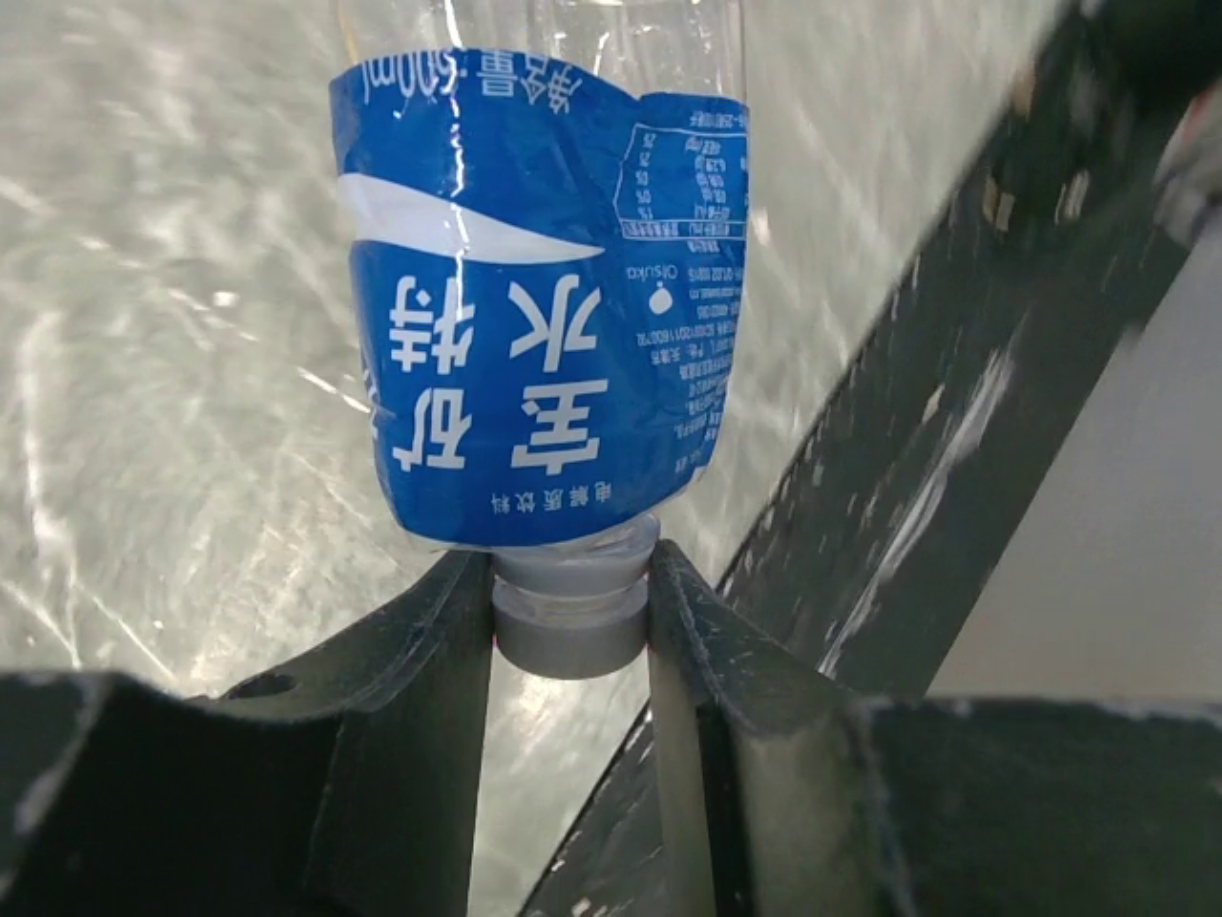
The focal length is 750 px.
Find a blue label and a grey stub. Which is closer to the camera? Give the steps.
Blue label: pixel (548, 253), depth ≈ 9.2 cm
Grey stub: pixel (569, 602), depth ≈ 12.3 cm
Comparison: 9.2 < 12.3
Closer: blue label
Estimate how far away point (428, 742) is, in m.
0.08
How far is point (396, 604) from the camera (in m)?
0.10
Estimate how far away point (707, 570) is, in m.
0.35
